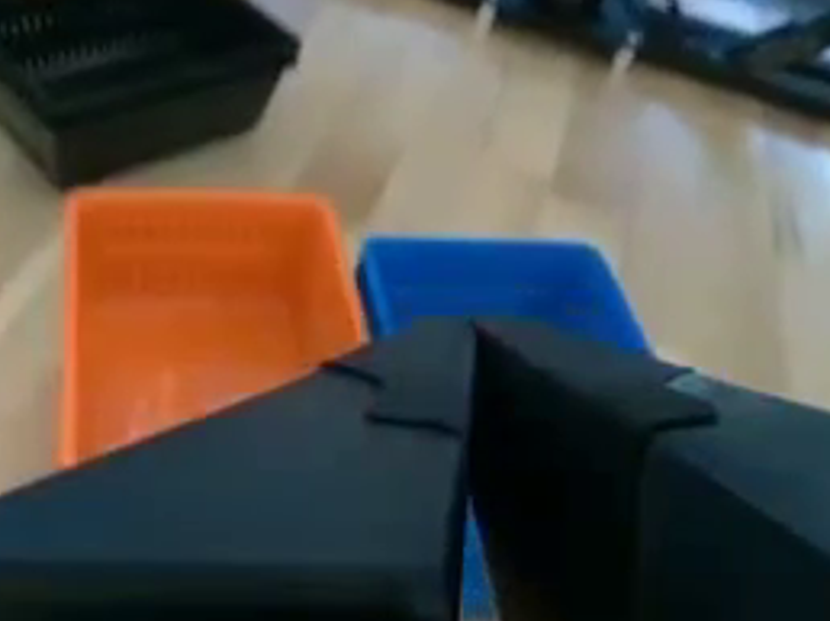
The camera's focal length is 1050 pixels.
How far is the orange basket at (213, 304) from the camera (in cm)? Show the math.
Actual size: about 13.4 cm
Edge pixels: (65, 328), (365, 328)
Size in the image = 365 - 65 = 300 px
Distance from the camera = focal length * actual size / size in the image = 1050 * 13.4 / 300 = 46.9 cm
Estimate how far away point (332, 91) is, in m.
0.681
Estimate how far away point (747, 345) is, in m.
0.561
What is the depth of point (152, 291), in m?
0.478
